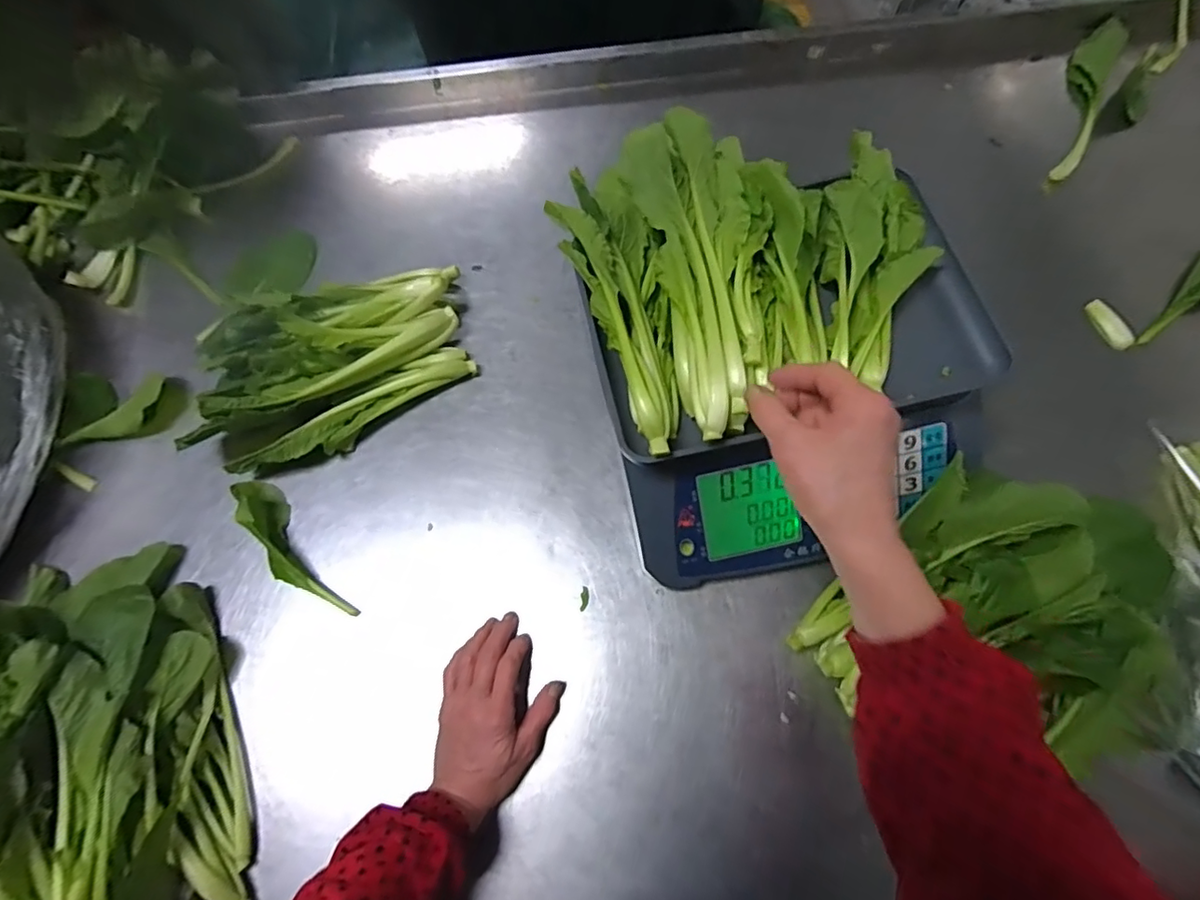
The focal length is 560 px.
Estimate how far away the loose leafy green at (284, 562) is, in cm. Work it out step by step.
Endpoints: (262, 480), (349, 615)
Actual size ≈ 16.1 cm
Size in the image = √((349 − 262)² + (615 − 480)²) = 161 px
Distance from the camera = focal length × actual size ÷ size in the image = 560 × 16.1 ÷ 161 = 56.0 cm
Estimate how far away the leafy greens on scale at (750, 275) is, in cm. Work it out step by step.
Endpoints: (597, 325), (912, 192)
Actual size ≈ 29.3 cm
Size in the image = √((912 − 597)² + (325 − 192)²) = 342 px
Distance from the camera = focal length × actual size ÷ size in the image = 560 × 29.3 ÷ 342 = 48.0 cm
